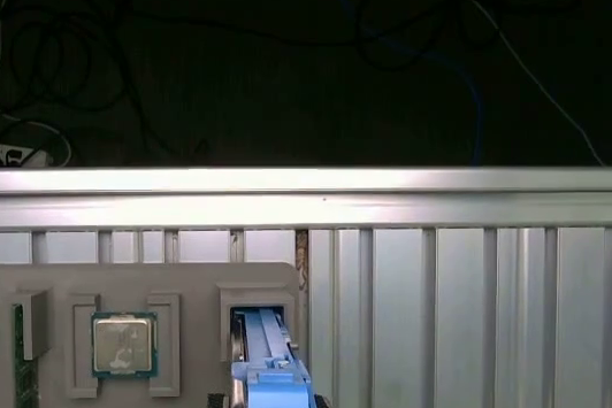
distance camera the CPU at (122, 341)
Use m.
Maybe 0.254 m.
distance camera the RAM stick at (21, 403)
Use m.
Maybe 0.244 m.
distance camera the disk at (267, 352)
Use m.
Maybe 0.169 m.
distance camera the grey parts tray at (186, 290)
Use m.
Maybe 0.266 m.
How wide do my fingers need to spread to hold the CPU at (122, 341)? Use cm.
roughly 3.6 cm
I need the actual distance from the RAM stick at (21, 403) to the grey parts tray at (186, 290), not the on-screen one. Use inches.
I'd say 4.2 in.
